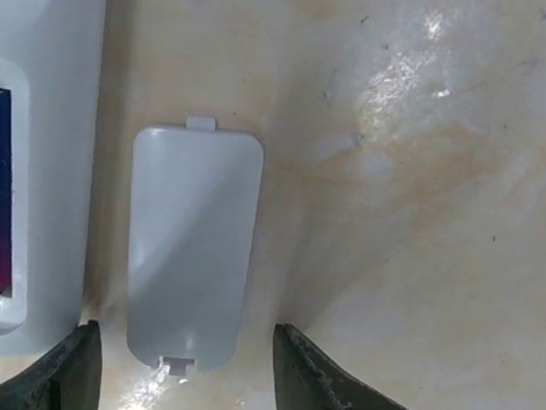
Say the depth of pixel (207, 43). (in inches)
Around 4.5 in.
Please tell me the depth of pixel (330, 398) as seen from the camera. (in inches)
Around 3.7 in.
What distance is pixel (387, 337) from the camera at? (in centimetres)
Around 15.1 cm.
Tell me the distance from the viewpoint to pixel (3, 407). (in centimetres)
Around 8.3 cm.
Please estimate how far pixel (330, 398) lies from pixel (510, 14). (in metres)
Around 0.077 m.
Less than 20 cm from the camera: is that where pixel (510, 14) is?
Yes.
